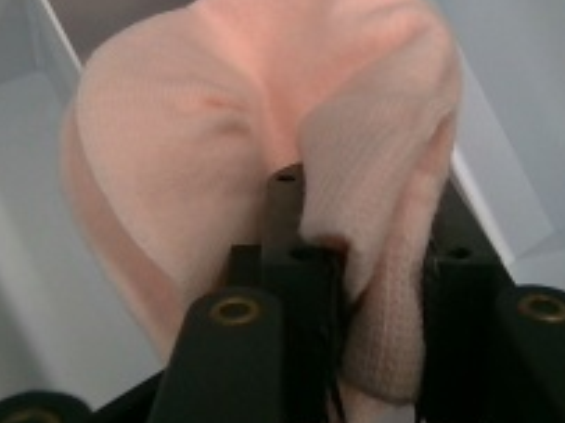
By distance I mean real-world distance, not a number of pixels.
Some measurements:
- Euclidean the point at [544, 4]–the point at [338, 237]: 11.9 centimetres
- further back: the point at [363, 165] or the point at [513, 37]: the point at [513, 37]
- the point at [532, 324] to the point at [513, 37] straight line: 12.7 centimetres
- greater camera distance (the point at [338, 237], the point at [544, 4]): the point at [544, 4]
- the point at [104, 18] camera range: 13.9 centimetres
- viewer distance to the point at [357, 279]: 7.4 centimetres
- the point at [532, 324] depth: 6.5 centimetres
